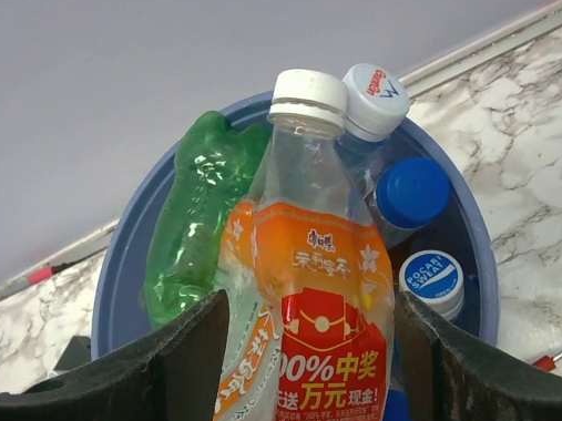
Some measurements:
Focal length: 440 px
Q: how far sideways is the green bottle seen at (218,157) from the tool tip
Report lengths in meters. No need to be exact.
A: left by 0.05 m
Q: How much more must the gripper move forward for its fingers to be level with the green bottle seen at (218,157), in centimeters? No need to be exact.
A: 10 cm
